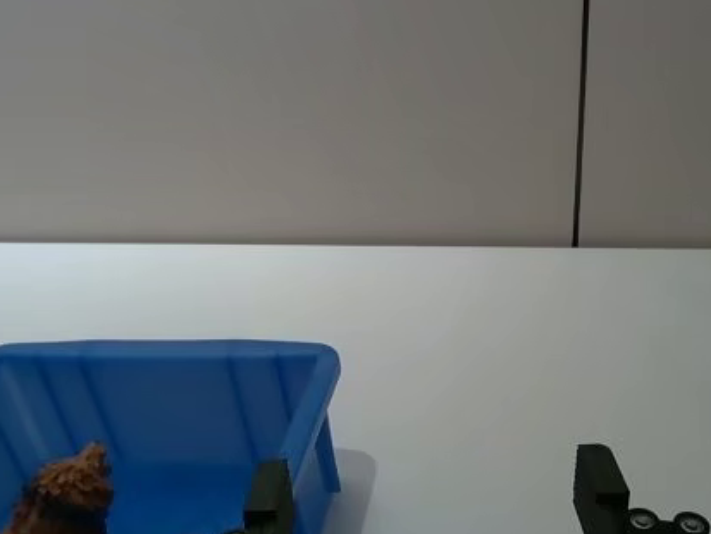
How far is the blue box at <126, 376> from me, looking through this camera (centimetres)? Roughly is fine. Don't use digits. thirty-three centimetres
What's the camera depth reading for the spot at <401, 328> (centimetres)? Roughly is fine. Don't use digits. forty-five centimetres
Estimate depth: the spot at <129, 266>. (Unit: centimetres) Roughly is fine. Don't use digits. fifty-seven centimetres
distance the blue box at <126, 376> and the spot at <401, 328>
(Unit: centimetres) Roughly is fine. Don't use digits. eighteen centimetres
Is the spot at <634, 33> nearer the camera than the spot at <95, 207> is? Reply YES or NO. YES
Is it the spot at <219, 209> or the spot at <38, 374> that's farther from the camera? the spot at <219, 209>
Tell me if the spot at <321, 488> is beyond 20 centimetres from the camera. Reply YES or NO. YES
